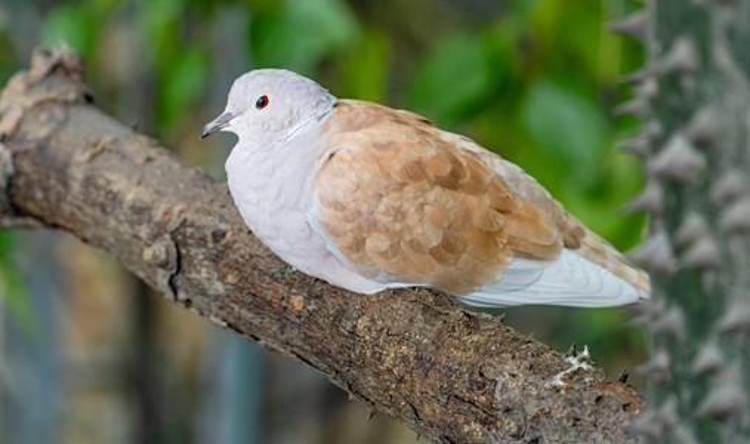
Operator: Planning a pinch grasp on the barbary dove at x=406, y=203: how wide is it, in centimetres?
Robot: 9.6 centimeters
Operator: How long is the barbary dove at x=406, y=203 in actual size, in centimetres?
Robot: I'd guess 25.5 centimeters.
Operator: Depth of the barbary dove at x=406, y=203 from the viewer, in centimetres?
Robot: About 97.3 centimeters from the camera.
